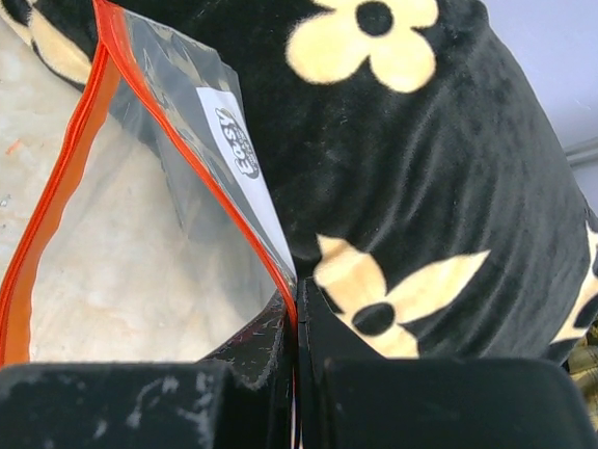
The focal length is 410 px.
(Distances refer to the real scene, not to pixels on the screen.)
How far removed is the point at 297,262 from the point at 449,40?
18.3 cm

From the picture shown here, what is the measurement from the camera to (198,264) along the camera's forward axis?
0.381 m

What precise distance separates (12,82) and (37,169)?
0.074 meters

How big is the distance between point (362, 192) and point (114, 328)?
0.238m

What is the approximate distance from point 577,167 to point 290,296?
0.715 meters

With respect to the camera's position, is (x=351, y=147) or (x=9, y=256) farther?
(x=9, y=256)

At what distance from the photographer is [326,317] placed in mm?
100

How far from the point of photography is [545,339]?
33.8 cm

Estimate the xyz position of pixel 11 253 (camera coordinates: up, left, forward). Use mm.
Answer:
(-22, 224, 319)

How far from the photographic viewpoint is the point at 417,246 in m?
0.276

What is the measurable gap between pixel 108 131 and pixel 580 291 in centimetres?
44.2

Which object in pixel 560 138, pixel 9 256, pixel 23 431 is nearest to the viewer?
pixel 23 431

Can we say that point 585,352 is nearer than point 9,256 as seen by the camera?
No

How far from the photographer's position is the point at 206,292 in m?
0.380

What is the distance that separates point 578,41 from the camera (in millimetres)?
497

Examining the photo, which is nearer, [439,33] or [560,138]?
[439,33]

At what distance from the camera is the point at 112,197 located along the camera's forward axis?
0.357 meters

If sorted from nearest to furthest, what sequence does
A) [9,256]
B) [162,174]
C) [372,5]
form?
[372,5], [9,256], [162,174]

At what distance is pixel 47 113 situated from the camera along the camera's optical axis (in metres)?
0.343

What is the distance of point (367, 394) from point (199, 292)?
363mm

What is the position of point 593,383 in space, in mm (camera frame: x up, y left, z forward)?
(-158, -293, 394)

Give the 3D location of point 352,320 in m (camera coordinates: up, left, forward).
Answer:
(-0.070, -0.039, 0.295)

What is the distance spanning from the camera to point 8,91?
0.333m
